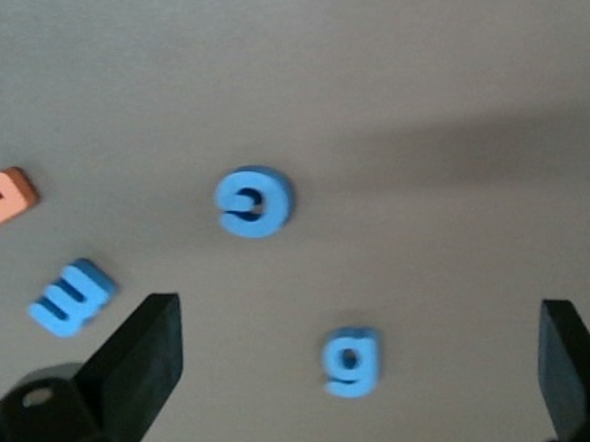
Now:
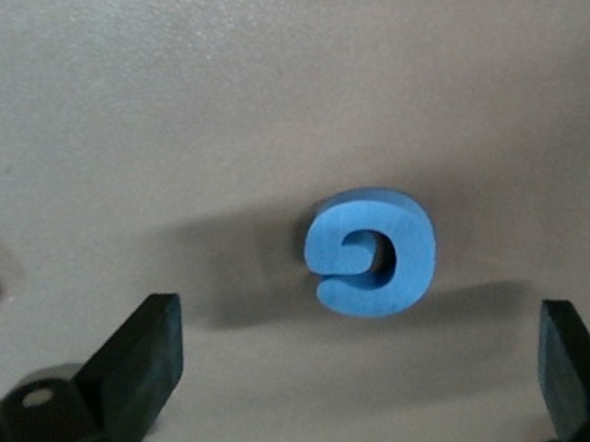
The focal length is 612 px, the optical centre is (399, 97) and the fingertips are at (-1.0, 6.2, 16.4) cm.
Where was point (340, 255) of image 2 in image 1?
[235, 200]
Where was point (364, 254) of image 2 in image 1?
[248, 201]
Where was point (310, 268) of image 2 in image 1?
[218, 205]
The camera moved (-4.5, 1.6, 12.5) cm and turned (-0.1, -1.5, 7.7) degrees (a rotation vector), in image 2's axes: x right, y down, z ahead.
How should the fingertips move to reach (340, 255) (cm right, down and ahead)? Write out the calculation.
In image 1: (235, 200)
Lens distortion: small
With the camera's turn undone = (235, 200) rotated by (0.1, 1.5, -7.7) degrees = (267, 218)
Disparity in x = 267 - 340 = -73 px
Pixels from centre = 267 - 399 = -132 px
Depth = (focal length × move right - pixels from centre × move ahead) / disparity = (612 × (-4.5) - (-132) × 12.5) / (-73) = (-2754 - (-1650)) / (-73) = -1104 / (-73) = 15.1 cm
Right of the camera = (x - centre x) × depth / focal length = (340 - 399) × 15.1 / 612 = -1.5 cm
Down from the camera = (y - centre y) × depth / focal length = (255 - 97) × 15.1 / 612 = 3.9 cm
From the fingertips = (right, down, depth) - fingertips = (-1.5, 3.9, 15.1) - (-1.0, 6.2, 16.4) = (-0.5, -2.3, -1.3) cm
Would the fingertips close on that exact spot? no
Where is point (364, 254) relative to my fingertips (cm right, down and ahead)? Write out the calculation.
In image 1: (248, 201)
Lens distortion: small
With the camera's turn undone = (248, 201) rotated by (0.1, 1.5, -7.7) degrees = (280, 217)
Disparity in x = 280 - 364 = -84 px
Pixels from centre = 280 - 399 = -119 px
Depth = (focal length × move right - pixels from centre × move ahead) / disparity = (612 × (-4.5) - (-119) × 12.5) / (-84) = (-2754 - (-1487.5)) / (-84) = -1266.5 / (-84) = 15.1 cm
Right of the camera = (x - centre x) × depth / focal length = (364 - 399) × 15.1 / 612 = -0.9 cm
Down from the camera = (y - centre y) × depth / focal length = (254 - 97) × 15.1 / 612 = 3.9 cm
From the fingertips = (right, down, depth) - fingertips = (-0.9, 3.9, 15.1) - (-1.0, 6.2, 16.4) = (0.1, -2.3, -1.3) cm
Would the fingertips close on that exact spot? no
